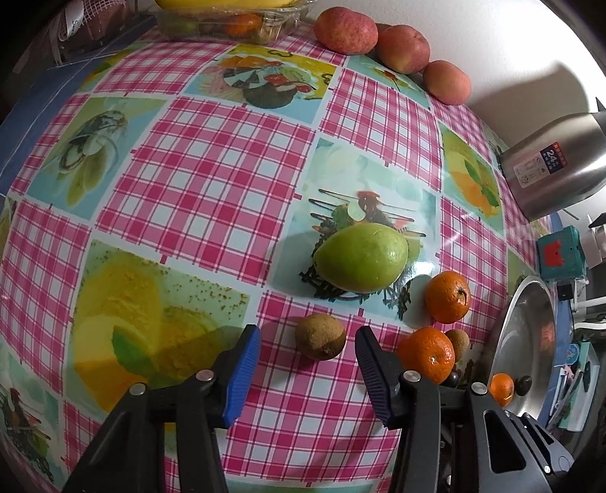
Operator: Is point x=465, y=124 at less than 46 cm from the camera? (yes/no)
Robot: Yes
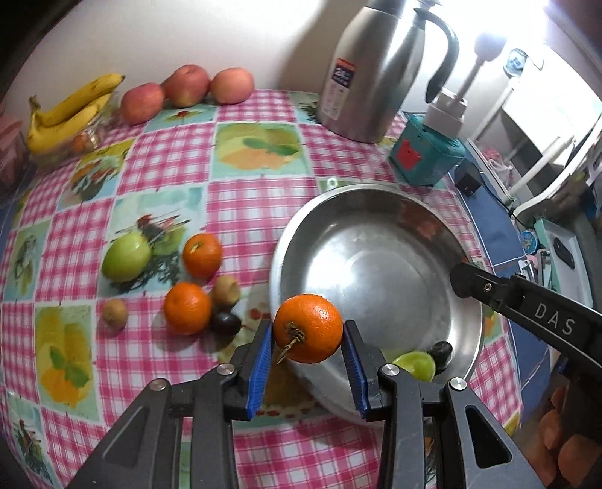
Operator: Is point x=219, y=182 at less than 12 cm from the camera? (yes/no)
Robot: No
